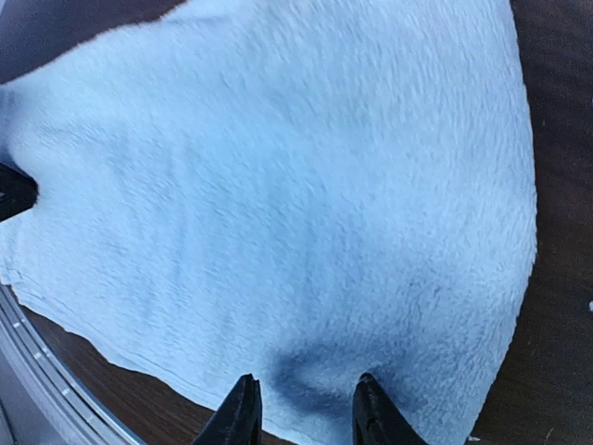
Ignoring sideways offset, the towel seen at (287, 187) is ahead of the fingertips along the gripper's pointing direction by 1.4 in.
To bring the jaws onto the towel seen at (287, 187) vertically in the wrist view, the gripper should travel 2.2 in up.
